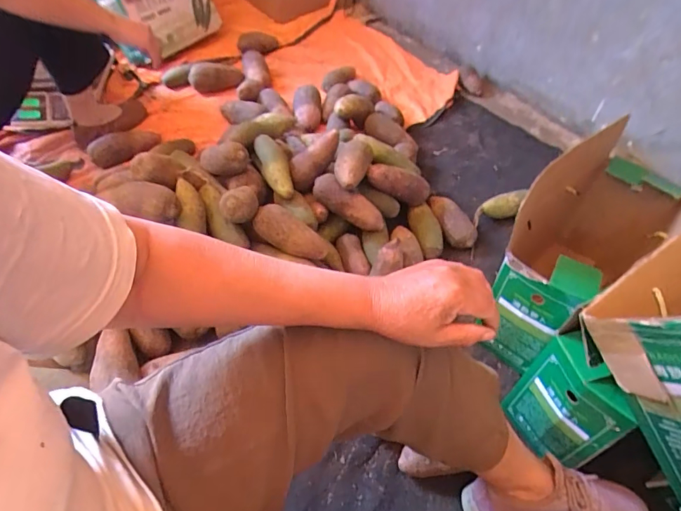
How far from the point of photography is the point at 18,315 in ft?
0.757

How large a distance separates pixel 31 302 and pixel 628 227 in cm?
94.0

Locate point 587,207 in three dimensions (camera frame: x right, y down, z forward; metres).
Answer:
(0.481, -0.093, 0.831)

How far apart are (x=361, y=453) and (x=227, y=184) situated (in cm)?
57.3

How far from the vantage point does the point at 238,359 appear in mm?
401

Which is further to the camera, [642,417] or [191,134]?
[191,134]

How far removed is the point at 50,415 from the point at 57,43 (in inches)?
35.93

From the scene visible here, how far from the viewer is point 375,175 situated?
0.891m

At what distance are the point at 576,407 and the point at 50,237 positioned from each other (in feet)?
2.004

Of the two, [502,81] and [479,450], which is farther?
[502,81]

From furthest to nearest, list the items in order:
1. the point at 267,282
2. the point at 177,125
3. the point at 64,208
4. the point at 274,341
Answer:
the point at 177,125 > the point at 274,341 > the point at 267,282 > the point at 64,208

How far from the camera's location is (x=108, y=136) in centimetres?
103.0

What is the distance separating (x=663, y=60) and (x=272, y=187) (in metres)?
0.907

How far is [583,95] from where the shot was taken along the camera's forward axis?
3.744ft

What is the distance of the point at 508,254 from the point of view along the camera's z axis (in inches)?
25.60

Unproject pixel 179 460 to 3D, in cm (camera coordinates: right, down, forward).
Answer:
(-13.8, 17.5, 36.6)

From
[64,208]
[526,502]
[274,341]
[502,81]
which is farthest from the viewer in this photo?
[502,81]

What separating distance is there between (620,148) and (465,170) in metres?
0.396

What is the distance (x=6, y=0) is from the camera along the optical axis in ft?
2.002

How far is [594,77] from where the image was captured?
42.61 inches

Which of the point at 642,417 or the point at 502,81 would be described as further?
the point at 502,81

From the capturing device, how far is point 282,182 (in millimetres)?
835

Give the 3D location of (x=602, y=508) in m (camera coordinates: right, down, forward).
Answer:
(0.358, 0.345, 0.584)
